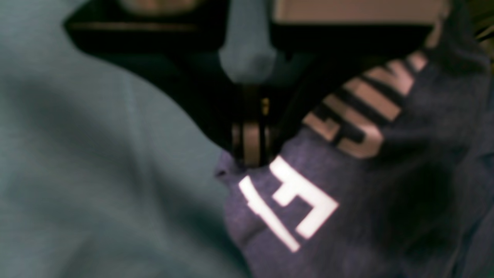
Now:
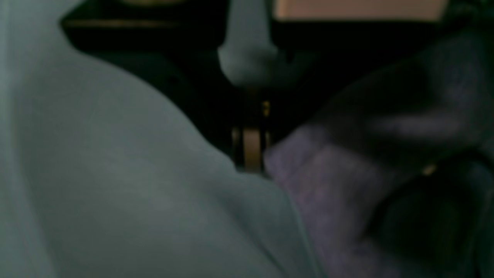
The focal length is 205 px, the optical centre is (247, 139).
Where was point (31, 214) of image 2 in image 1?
out of view
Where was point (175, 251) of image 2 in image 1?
out of view
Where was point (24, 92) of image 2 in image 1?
[188, 201]
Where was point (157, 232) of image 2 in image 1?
out of view
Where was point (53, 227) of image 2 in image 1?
out of view
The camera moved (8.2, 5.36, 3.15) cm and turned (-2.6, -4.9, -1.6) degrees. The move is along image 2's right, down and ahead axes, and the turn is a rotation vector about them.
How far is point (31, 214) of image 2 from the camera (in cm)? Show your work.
Match in image 1: out of view, so can't triangulate
Depth by eye ~ 9.9 cm
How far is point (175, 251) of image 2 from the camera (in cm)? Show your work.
Match in image 1: out of view, so can't triangulate
Depth by eye ~ 11.5 cm
